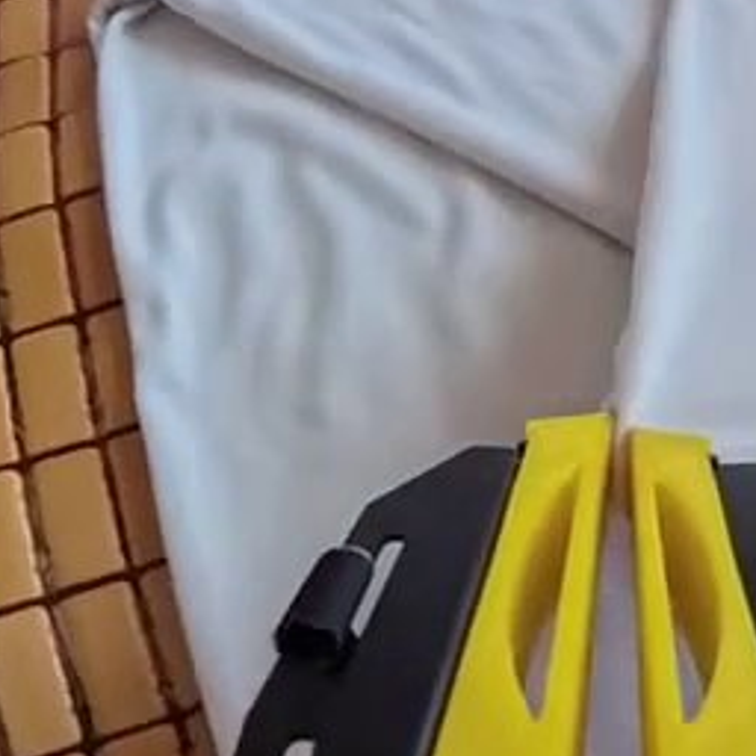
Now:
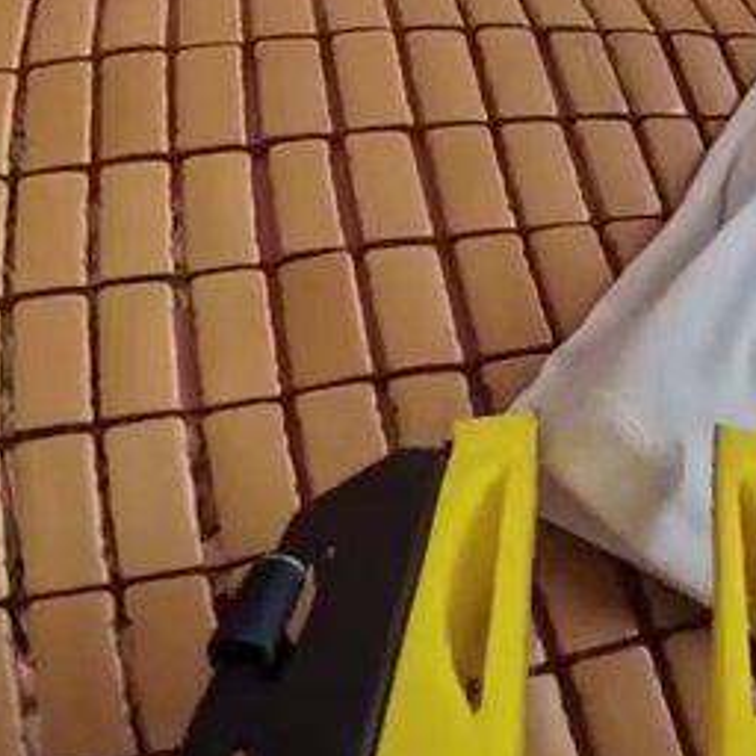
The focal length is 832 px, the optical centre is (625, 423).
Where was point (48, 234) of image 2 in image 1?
[49, 391]
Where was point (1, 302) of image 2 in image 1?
[19, 466]
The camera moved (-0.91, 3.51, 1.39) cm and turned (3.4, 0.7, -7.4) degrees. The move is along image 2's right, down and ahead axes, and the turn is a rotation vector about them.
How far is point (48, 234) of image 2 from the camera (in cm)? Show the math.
In image 1: (49, 391)
Lens distortion: too large to triangulate
Depth by eye ≈ 20.3 cm
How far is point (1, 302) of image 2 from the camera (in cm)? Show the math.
In image 1: (19, 466)
Lens distortion: too large to triangulate
Depth by eye ≈ 19.3 cm
